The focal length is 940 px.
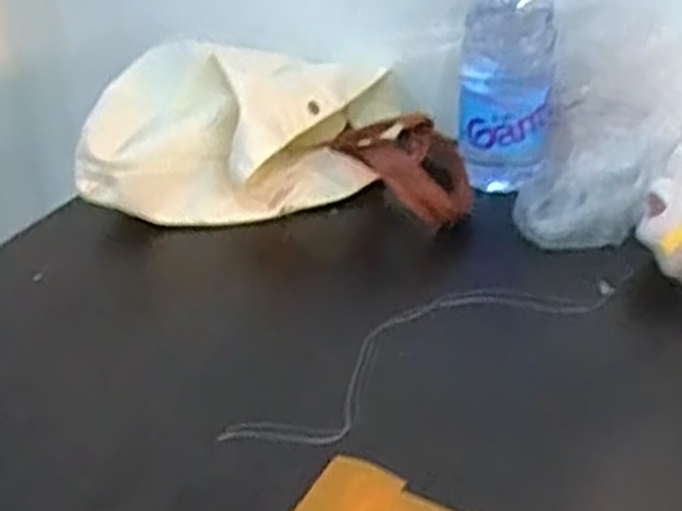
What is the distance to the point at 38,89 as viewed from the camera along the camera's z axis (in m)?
1.014

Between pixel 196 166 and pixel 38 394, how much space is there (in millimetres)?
225

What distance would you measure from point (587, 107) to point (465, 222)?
0.128m

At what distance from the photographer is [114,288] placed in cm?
67.4

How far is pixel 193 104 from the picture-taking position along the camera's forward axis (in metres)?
0.715

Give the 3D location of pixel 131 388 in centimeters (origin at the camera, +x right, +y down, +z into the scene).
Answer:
(-13.4, 8.6, 60.0)

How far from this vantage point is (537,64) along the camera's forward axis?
27.75 inches

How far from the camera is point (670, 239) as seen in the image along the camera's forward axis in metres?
0.604

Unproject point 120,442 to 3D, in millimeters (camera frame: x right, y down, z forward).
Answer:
(-134, 113, 568)

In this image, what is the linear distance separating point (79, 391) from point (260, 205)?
8.27 inches

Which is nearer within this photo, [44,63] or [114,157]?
[114,157]

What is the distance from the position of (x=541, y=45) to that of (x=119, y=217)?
34.9 centimetres

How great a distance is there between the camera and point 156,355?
627 mm

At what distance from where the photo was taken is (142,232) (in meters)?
0.732

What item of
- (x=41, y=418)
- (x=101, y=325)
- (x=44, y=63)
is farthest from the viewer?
(x=44, y=63)

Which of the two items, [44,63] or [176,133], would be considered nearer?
[176,133]

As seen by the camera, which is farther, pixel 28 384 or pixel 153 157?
pixel 153 157

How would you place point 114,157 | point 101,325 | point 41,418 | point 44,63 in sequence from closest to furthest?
point 41,418 < point 101,325 < point 114,157 < point 44,63

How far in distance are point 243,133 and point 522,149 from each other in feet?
0.700

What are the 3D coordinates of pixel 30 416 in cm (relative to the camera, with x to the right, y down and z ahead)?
(-18.7, 9.7, 56.1)

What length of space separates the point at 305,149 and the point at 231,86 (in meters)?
0.074

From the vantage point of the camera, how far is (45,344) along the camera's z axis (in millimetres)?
608

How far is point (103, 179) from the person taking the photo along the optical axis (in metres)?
0.706
